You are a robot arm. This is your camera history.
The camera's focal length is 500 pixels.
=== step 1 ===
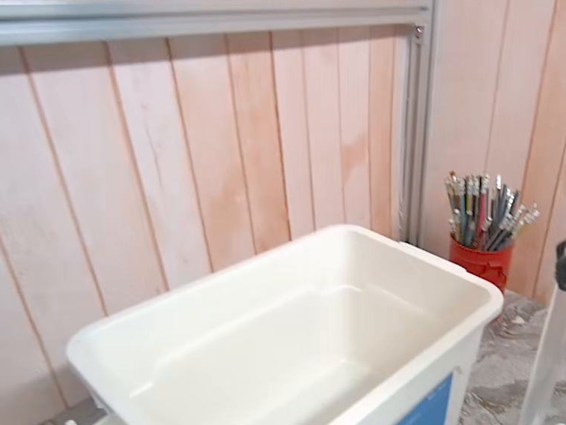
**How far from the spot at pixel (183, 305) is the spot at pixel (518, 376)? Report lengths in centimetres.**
41.6 cm

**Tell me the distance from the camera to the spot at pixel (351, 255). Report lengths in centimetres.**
60.4 cm

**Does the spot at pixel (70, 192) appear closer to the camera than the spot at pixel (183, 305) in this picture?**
no

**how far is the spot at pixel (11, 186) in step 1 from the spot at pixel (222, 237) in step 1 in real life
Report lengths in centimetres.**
24.1 cm

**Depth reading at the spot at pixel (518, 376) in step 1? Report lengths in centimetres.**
58.4 cm

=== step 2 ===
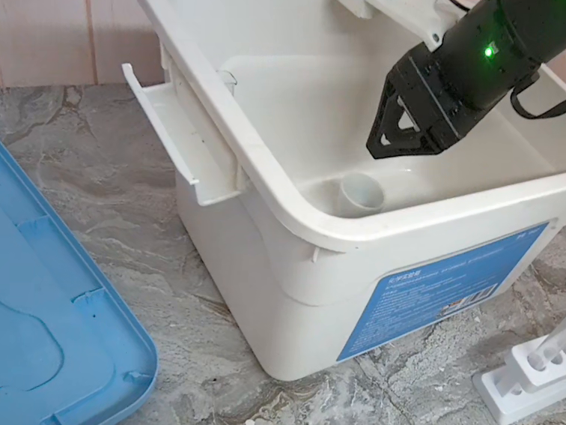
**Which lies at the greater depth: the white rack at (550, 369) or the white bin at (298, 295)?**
the white rack

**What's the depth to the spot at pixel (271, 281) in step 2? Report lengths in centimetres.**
30.7 cm

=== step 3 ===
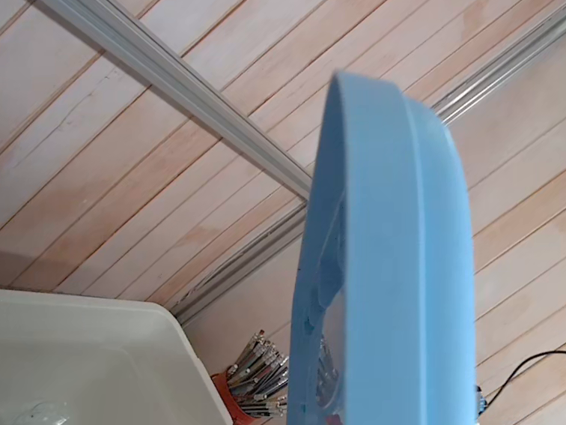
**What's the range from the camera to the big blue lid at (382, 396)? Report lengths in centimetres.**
6.2 cm

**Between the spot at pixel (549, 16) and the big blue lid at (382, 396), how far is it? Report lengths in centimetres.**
99.6 cm

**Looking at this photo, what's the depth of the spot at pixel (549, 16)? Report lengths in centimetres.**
87.7 cm

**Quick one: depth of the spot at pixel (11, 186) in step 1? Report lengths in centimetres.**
56.2 cm

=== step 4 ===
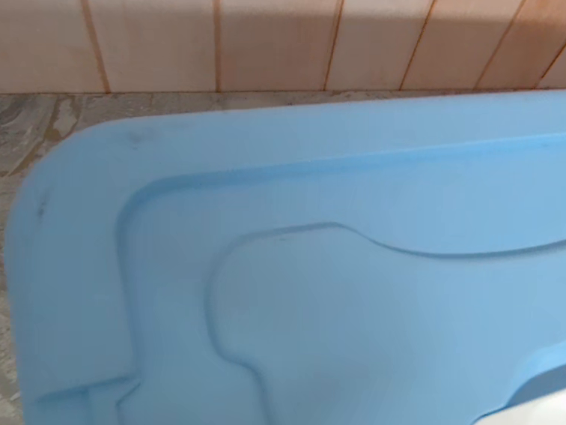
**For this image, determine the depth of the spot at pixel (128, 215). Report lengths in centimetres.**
15.6 cm

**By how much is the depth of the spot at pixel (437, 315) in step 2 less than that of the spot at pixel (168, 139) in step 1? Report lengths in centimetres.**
24.6 cm

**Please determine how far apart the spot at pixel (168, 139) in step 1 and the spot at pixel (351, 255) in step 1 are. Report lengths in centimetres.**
24.4 cm

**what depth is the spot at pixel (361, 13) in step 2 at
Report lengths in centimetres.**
39.7 cm

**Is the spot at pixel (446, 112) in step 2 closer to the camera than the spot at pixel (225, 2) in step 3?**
yes

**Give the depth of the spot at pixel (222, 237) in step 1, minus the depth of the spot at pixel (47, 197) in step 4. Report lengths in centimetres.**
57.2 cm

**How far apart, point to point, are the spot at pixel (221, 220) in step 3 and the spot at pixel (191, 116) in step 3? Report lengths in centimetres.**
25.2 cm

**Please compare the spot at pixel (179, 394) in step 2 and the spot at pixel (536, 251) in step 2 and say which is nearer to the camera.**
the spot at pixel (179, 394) in step 2

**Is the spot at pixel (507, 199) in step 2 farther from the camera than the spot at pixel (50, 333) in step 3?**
no

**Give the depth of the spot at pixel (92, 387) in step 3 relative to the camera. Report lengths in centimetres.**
66.5 cm

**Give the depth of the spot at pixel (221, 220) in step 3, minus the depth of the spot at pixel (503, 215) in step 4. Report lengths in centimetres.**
74.6 cm

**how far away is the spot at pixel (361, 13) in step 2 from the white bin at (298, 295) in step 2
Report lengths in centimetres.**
21.5 cm

